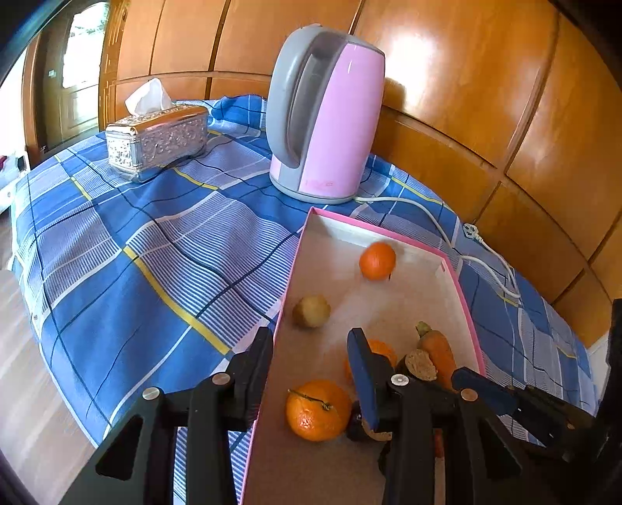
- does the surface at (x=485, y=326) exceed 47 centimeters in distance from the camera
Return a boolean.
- false
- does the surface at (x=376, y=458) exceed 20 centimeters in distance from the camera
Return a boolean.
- false
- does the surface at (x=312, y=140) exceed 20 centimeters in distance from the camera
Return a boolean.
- true
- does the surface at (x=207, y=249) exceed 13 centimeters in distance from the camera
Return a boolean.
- true
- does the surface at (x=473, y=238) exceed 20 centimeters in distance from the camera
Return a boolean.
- true
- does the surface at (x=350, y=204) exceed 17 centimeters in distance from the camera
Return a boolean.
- true
